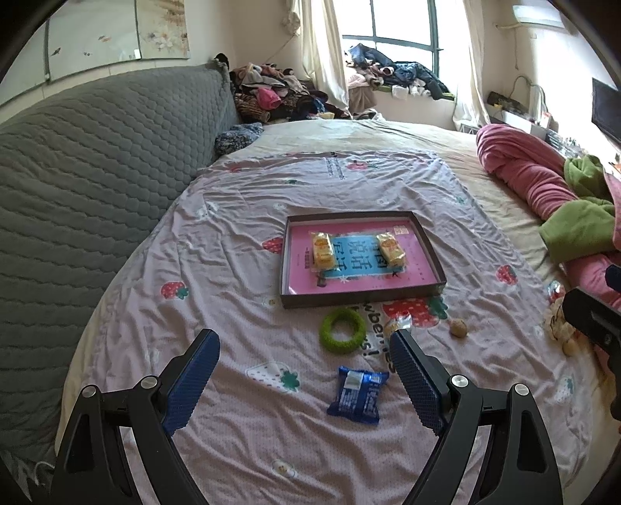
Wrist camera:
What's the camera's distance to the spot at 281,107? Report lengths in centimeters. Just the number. 151.2
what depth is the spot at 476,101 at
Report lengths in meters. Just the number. 1.663
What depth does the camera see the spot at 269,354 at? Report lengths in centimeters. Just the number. 34.4
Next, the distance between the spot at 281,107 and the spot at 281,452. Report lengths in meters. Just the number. 1.922
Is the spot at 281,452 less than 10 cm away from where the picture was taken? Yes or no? no
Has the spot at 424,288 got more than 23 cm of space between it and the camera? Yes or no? yes
